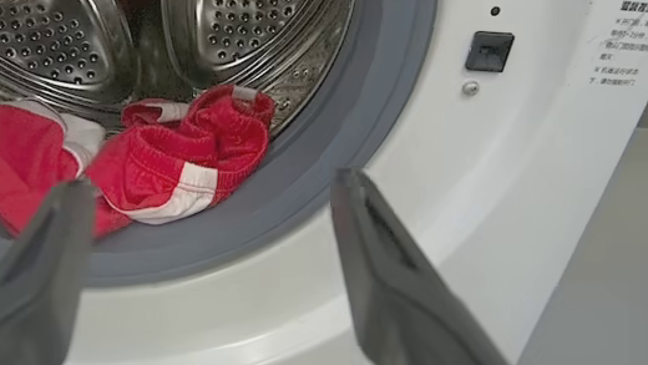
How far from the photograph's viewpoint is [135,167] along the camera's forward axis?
1.184 ft

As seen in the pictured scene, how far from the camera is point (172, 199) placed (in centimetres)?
35.7

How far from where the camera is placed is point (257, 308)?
0.38 m

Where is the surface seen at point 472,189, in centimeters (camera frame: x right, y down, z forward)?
(8.1, 0.3, 35.9)

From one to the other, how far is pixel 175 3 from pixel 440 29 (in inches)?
13.27

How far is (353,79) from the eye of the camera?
320 mm

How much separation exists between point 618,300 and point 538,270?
55.0 cm

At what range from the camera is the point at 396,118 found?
0.32 m

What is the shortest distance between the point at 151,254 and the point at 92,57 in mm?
301

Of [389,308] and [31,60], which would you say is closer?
[389,308]

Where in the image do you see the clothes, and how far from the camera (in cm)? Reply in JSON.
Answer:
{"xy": [119, 160], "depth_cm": 36.6}

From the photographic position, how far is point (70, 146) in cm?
36.8

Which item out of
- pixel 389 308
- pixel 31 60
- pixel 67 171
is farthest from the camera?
pixel 31 60

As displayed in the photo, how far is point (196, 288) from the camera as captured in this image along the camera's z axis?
36.5 cm

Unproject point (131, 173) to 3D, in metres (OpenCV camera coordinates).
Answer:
(-0.115, -0.004, 0.359)

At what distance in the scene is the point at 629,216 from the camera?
1.06 meters

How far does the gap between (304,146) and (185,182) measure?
75mm

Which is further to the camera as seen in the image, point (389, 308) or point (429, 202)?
point (429, 202)
